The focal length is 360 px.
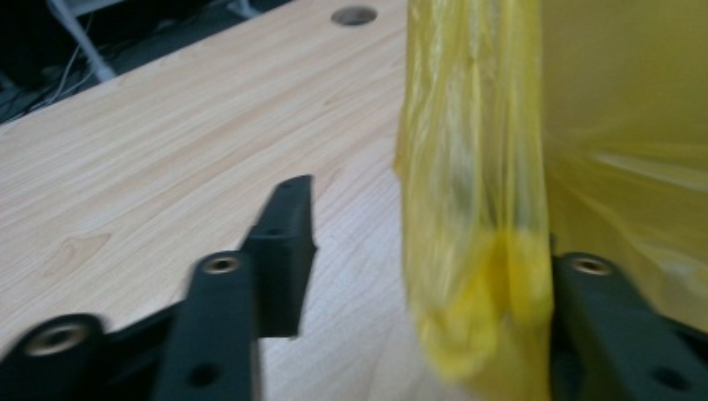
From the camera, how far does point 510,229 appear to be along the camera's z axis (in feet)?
0.256

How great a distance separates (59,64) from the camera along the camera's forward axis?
1598 mm

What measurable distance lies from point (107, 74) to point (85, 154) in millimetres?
1622

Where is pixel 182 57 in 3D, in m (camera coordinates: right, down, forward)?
(-0.168, -0.140, 0.353)

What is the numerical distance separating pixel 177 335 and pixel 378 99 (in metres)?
0.255

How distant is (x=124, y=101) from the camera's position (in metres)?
0.310

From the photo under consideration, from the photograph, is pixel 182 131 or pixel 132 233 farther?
pixel 182 131

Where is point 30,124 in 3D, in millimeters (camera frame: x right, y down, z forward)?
(-266, -63, 296)

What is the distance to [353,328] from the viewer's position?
0.171 metres

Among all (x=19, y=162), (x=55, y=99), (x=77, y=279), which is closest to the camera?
(x=77, y=279)

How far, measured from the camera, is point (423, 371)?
0.515 feet

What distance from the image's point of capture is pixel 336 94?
11.61 inches

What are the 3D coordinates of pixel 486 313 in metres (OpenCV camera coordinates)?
(0.029, 0.024, 0.078)

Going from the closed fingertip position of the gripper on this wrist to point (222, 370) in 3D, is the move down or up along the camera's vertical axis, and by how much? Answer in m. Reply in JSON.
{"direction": "down", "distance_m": 0.017}

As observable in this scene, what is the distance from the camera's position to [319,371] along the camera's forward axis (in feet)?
0.525

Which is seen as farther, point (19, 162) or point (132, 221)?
point (19, 162)

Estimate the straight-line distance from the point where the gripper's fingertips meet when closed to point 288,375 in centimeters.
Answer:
9.2

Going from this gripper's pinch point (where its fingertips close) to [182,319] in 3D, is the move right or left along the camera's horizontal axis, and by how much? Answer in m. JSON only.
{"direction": "left", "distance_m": 0.039}

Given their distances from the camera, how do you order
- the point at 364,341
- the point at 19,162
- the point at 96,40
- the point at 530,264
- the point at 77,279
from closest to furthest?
the point at 530,264, the point at 364,341, the point at 77,279, the point at 19,162, the point at 96,40

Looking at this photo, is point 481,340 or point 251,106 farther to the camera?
point 251,106

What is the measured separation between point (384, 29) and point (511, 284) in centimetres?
34.5

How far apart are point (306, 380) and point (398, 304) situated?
0.178 ft

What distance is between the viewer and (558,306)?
0.070 metres

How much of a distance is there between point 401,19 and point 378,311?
0.316 metres

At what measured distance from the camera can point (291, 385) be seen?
0.516 ft

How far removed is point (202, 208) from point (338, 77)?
16.1 centimetres

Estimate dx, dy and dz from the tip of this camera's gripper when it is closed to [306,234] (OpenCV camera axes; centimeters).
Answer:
(-2.2, 0.2, -1.7)
